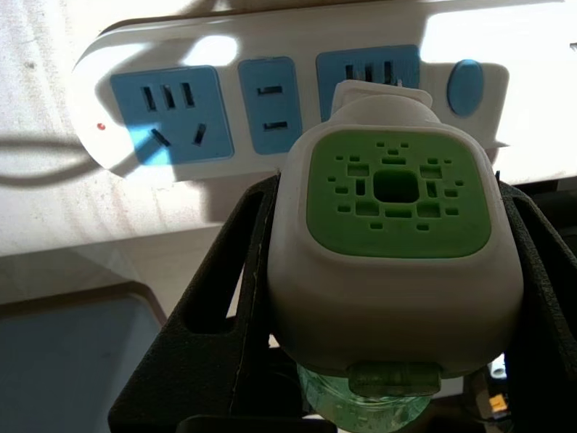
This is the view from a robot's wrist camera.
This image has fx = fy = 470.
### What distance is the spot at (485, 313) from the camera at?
2.9 in

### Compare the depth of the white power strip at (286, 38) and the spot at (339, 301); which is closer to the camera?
the spot at (339, 301)

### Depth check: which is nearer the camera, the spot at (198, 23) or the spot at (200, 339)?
the spot at (200, 339)

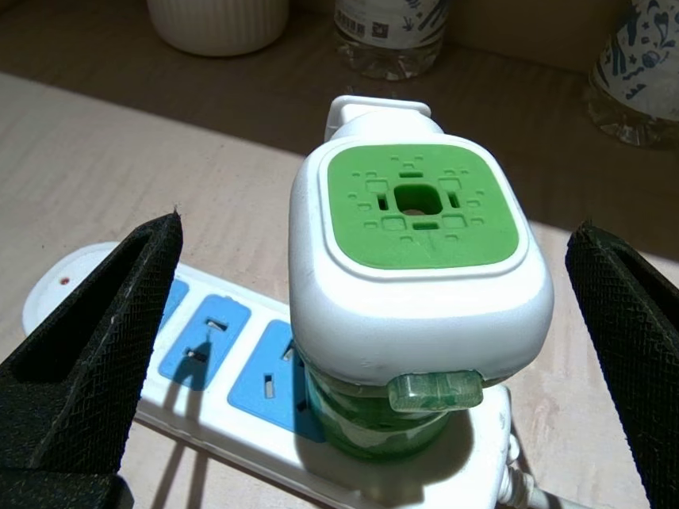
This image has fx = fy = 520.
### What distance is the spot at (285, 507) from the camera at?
6.6 in

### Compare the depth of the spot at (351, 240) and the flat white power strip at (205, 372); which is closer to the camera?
the spot at (351, 240)

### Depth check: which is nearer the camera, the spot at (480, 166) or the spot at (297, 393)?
the spot at (480, 166)

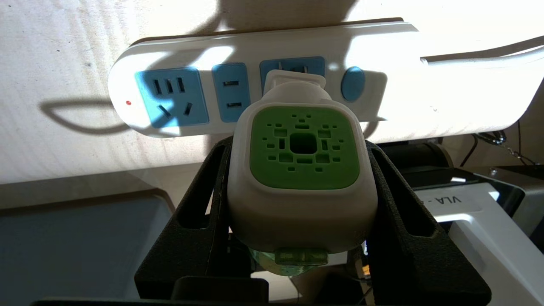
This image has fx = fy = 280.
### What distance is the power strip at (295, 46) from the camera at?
5.8 in

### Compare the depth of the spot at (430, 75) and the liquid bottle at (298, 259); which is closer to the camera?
the liquid bottle at (298, 259)

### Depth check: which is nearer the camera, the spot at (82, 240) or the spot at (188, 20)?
the spot at (188, 20)

